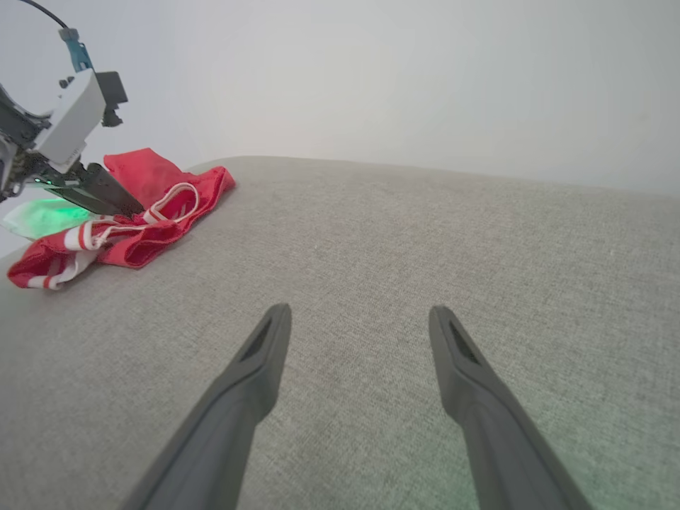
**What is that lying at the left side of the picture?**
It is a crumpled piece of red fabric with white stripes, perhaps a garment.

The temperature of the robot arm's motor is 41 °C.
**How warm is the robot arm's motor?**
41 °C

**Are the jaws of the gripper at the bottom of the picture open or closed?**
The gripper is open, with a clear gap between its two fingers.

**Is it the surface at (31, 350) or the garment at (137, 233) that's closer to the camera? Reply in plain English.**
It's the surface at (31, 350).

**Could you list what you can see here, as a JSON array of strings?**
["red and white striped fabric", "second robot arm with a gripper", "two dark gripper fingers", "grey textured surface", "pale plain wall"]

